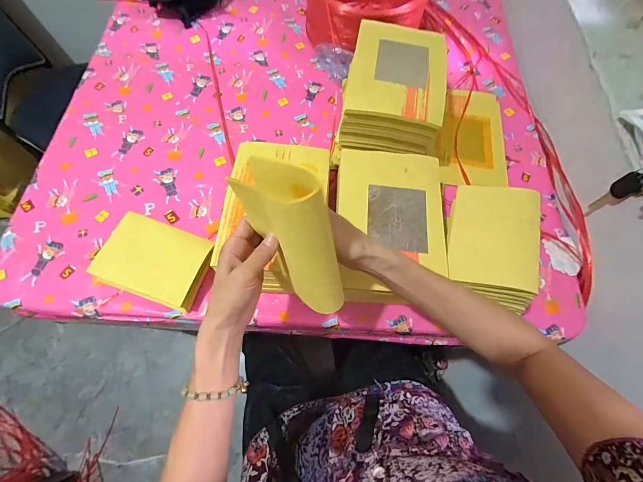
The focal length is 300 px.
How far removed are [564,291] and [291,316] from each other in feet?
1.497

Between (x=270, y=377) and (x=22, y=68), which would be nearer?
(x=270, y=377)

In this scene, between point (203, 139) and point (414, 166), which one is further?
point (203, 139)

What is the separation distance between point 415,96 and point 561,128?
327 mm

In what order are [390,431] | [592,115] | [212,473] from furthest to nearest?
[592,115]
[390,431]
[212,473]

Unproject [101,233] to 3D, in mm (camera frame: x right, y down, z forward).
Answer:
(-380, -12, 514)

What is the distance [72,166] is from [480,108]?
2.754 feet

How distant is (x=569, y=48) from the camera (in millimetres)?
609

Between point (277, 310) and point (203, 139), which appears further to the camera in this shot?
point (203, 139)

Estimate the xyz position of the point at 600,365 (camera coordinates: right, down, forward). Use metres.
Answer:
(0.430, 0.192, 0.461)

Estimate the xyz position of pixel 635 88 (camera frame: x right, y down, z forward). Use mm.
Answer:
(529, -257, 502)

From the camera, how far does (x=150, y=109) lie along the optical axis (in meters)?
0.622

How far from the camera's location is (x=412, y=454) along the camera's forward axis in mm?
333

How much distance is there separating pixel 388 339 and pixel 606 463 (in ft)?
1.033

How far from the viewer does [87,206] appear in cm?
53.3

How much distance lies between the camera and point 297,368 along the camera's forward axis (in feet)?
2.120

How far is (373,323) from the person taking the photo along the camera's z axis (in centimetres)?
48.1

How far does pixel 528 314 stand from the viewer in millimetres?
495

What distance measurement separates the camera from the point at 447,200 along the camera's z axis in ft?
1.843

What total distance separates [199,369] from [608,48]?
2.712ft

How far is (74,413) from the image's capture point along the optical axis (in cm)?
103.4

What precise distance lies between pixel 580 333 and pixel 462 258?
233 mm

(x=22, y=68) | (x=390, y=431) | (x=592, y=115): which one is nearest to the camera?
(x=390, y=431)
